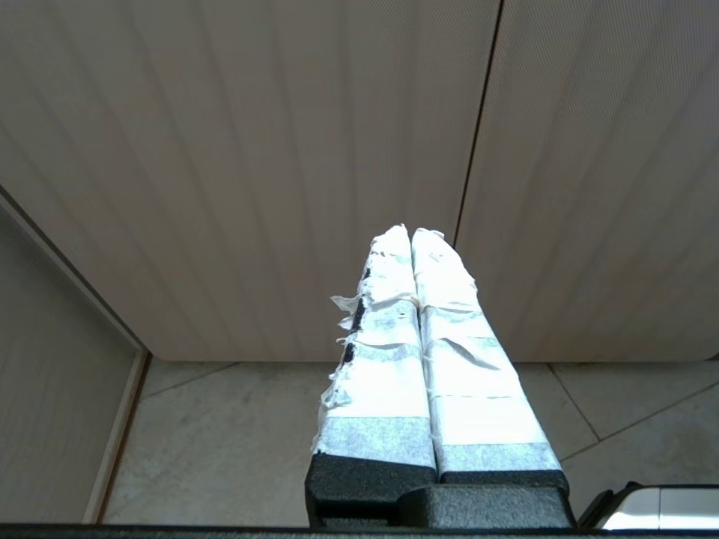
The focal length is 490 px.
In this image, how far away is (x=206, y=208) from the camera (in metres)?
0.460

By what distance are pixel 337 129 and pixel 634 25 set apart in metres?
0.211

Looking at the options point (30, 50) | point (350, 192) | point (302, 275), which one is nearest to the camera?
point (30, 50)

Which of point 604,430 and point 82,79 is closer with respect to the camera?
point 82,79

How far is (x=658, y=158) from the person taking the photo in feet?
1.280

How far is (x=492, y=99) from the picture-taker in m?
0.352

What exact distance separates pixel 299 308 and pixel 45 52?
1.224ft

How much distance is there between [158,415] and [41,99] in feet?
1.757

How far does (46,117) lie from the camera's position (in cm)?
37.8

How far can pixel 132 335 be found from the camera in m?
0.719

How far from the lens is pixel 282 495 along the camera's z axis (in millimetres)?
679

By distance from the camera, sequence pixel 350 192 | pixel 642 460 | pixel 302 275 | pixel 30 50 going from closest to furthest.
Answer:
1. pixel 30 50
2. pixel 350 192
3. pixel 302 275
4. pixel 642 460

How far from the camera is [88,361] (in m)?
0.652

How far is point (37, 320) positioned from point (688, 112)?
67.0 centimetres

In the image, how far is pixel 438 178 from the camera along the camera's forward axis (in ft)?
1.375

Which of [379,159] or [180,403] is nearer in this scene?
[379,159]

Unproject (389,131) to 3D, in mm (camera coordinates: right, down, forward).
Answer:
(23, -107, 378)

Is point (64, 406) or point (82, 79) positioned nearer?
point (82, 79)

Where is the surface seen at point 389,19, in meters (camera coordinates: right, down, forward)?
(0.018, -0.158, 0.306)

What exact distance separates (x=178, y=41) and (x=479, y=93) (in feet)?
0.685

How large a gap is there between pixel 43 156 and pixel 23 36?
0.378ft

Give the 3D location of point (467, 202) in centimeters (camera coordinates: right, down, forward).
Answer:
(9.9, -6.1, 44.3)

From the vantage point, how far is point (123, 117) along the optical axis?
0.375 metres
